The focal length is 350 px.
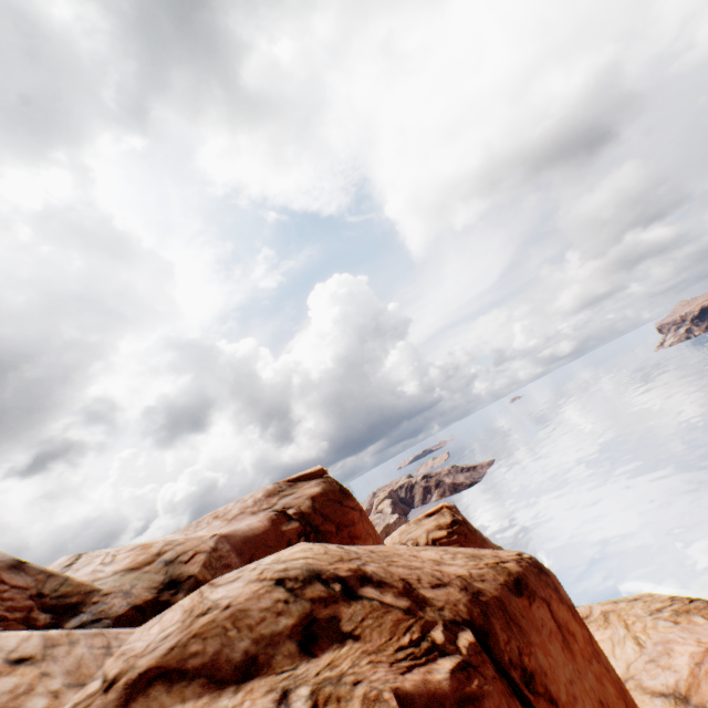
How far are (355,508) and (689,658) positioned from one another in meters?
13.4

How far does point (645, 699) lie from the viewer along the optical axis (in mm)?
12812

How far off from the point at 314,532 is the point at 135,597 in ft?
22.4

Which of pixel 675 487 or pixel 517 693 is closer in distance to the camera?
pixel 517 693

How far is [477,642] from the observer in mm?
7348

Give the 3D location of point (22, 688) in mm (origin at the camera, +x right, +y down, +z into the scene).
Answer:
(-5323, 5376, 5688)

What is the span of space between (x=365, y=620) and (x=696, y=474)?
73.9 metres

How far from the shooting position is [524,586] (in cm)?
1080

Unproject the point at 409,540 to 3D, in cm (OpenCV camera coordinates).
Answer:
(485, 1618, 3072)

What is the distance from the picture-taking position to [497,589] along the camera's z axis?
9.81 meters

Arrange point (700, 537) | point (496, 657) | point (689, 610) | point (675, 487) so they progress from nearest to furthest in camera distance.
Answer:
point (496, 657), point (689, 610), point (700, 537), point (675, 487)

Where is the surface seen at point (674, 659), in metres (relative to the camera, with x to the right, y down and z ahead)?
(11.83, 11.30, 13.08)

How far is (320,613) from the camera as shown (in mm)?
7340

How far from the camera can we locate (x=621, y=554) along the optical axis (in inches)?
1857

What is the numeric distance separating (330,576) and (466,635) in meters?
3.16

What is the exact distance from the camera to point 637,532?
4972 centimetres

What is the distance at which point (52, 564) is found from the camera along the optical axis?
502 inches

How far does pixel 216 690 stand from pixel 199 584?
5.29 m

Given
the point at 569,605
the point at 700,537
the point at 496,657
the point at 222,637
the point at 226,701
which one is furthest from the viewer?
the point at 700,537

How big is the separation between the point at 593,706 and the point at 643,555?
50.1 meters

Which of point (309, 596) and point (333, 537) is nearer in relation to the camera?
point (309, 596)

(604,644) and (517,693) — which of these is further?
(604,644)

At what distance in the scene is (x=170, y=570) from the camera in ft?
35.8
